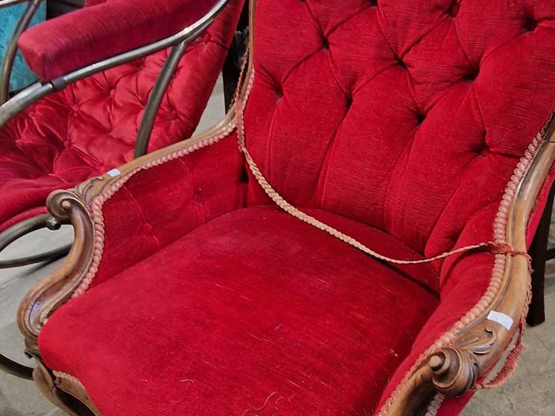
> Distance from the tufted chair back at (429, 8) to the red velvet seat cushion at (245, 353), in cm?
My estimate is 59.8 cm.
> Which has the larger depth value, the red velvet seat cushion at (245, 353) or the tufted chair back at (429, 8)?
The tufted chair back lies farther out.
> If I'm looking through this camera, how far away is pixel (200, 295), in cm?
It's about 102.8 cm away.
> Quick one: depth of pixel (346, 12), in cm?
The camera is 117.3 cm from pixel (346, 12).
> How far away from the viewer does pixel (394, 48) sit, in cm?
Roughly 113.3 cm from the viewpoint.
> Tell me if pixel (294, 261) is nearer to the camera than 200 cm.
Yes
